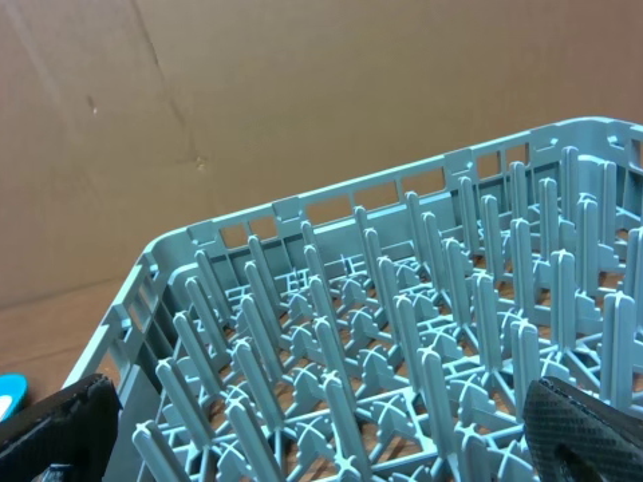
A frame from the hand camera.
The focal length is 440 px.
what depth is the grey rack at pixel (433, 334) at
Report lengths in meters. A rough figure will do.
roughly 0.34 m
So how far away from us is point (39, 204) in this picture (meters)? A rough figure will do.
roughly 0.60 m
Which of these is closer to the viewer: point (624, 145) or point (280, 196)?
point (624, 145)
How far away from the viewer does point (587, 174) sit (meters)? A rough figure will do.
roughly 0.45 m
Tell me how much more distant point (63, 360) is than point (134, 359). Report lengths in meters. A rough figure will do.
roughly 0.15 m
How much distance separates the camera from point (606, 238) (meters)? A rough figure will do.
roughly 0.41 m
